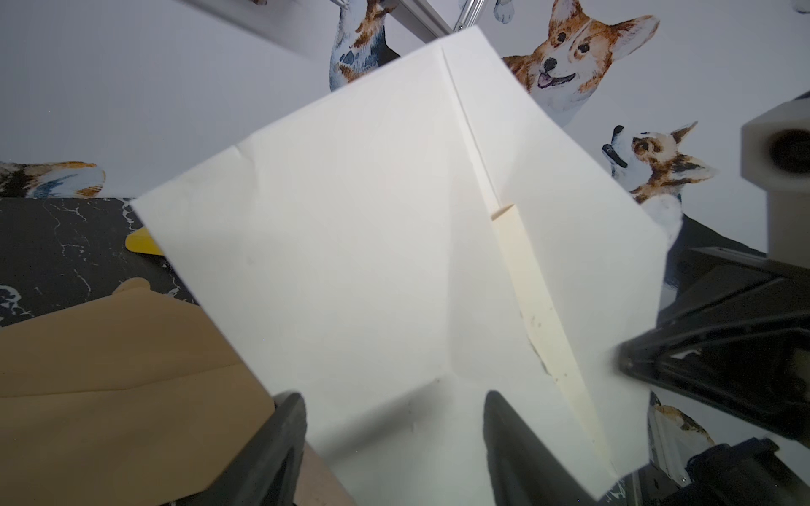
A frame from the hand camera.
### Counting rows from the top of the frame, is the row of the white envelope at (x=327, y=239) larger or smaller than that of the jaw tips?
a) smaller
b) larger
a

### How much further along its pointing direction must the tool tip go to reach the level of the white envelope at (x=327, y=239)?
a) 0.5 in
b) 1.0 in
b

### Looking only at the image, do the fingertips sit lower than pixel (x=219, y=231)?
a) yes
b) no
a

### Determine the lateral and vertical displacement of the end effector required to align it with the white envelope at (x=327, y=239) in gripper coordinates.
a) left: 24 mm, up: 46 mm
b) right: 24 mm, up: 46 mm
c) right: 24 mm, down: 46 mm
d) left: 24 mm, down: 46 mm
a

